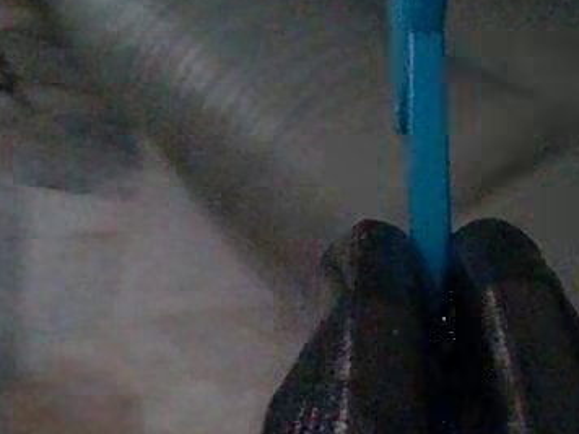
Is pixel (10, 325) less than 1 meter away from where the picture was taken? yes
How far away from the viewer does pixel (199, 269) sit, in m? 0.873 meters
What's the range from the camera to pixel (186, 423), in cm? 76.5 centimeters
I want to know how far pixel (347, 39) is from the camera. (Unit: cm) 50.5 centimeters
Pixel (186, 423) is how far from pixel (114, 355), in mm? 130 millimeters
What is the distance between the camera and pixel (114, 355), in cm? 82.8 centimeters
